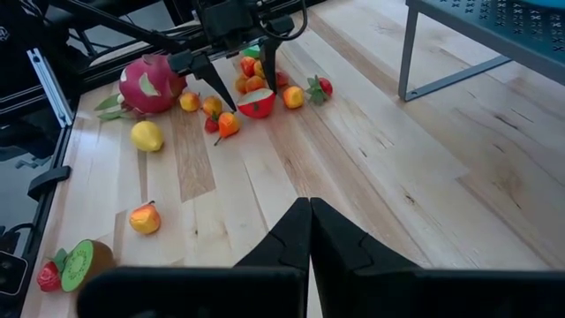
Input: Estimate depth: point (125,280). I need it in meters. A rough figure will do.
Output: 0.03 m
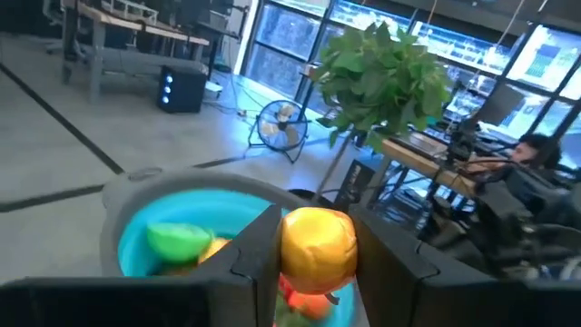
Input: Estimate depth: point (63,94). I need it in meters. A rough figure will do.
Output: 2.79 m
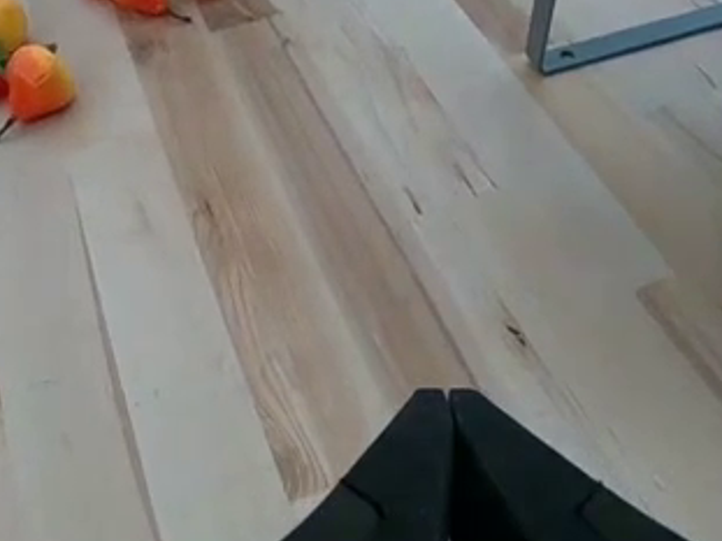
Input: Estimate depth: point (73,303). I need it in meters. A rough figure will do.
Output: 0.31 m
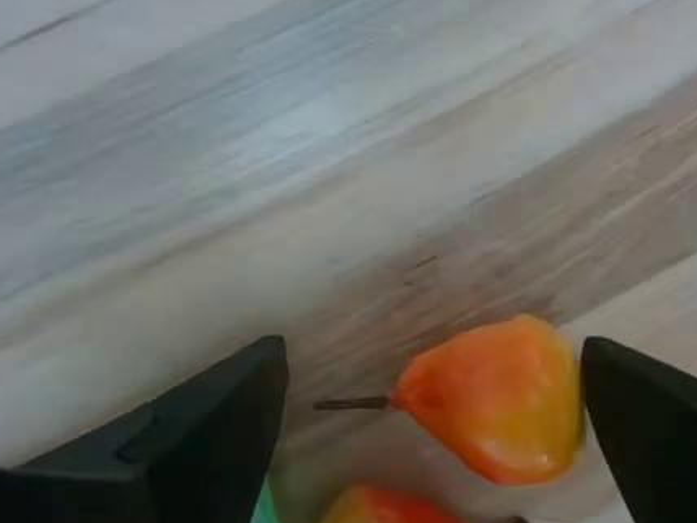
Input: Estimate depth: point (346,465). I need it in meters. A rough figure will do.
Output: 0.11 m
